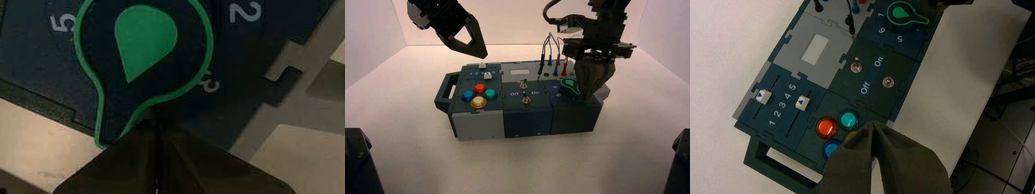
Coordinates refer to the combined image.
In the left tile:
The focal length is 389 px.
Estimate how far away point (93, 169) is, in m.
0.09
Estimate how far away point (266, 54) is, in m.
0.13
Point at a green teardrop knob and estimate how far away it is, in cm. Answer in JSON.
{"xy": [143, 48], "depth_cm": 11.5}
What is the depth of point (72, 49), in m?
0.14
